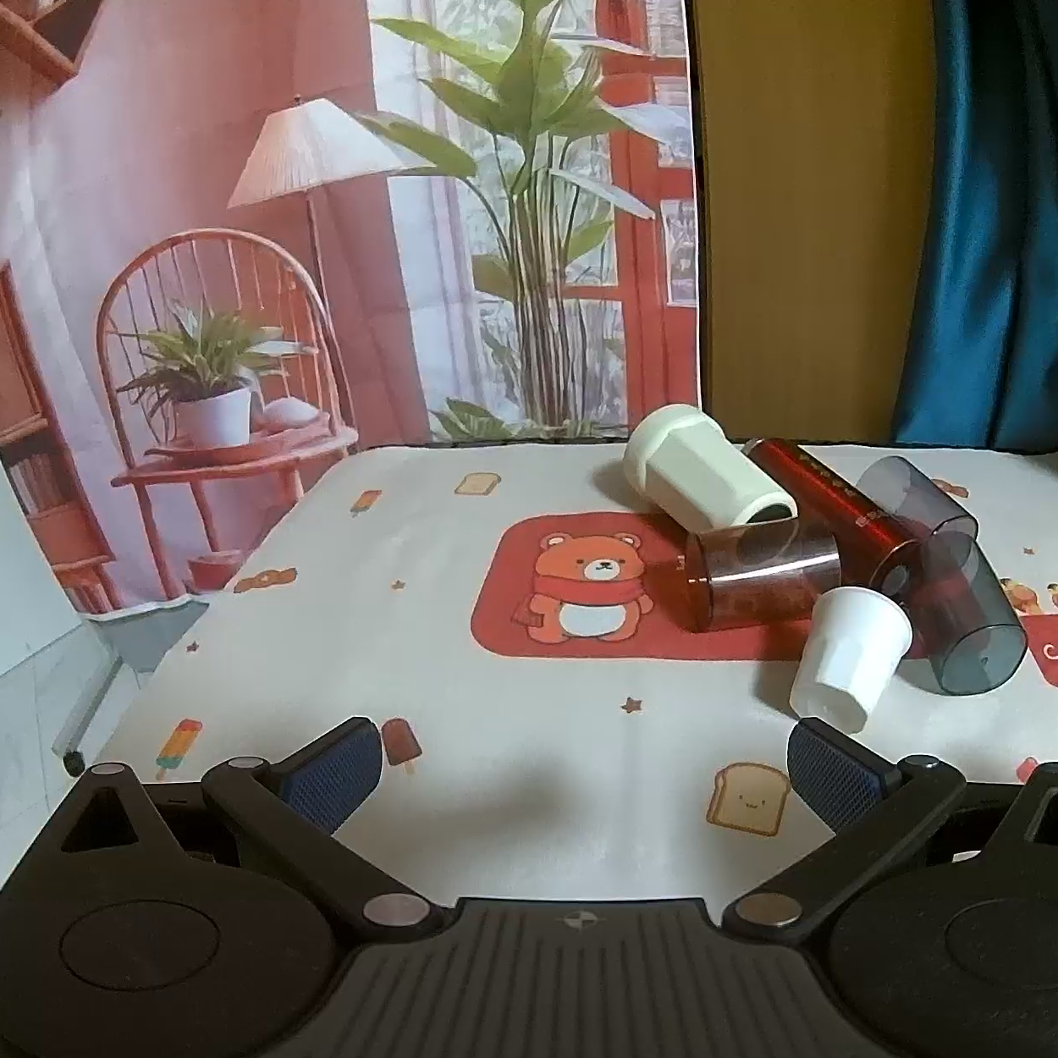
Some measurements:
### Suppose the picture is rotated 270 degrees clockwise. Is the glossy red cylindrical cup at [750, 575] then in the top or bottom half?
top

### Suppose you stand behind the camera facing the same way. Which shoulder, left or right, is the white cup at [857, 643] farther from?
left

